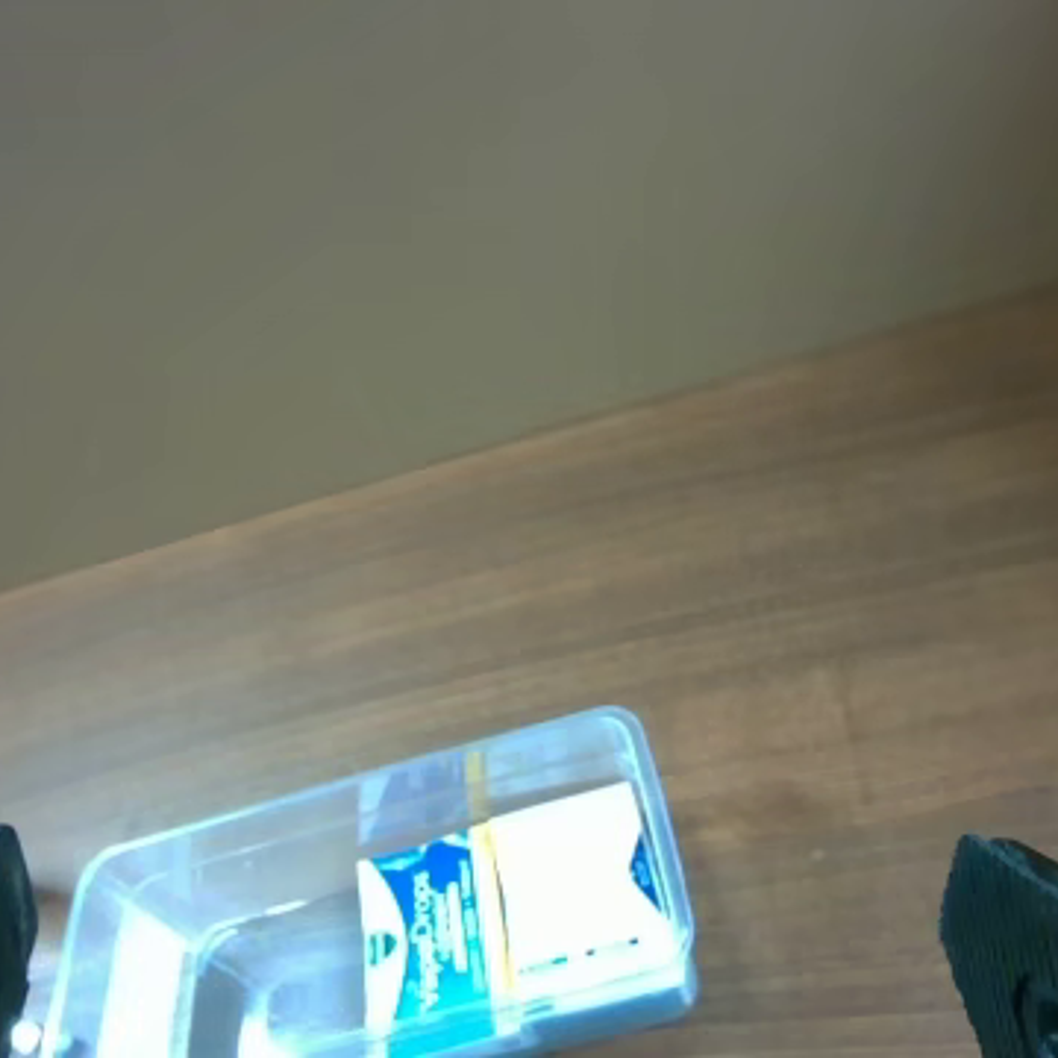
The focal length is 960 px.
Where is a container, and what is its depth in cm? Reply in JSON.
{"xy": [168, 912], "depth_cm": 54.9}
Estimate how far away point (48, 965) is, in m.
0.598
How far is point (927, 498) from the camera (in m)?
0.628
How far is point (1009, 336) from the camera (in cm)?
70.2
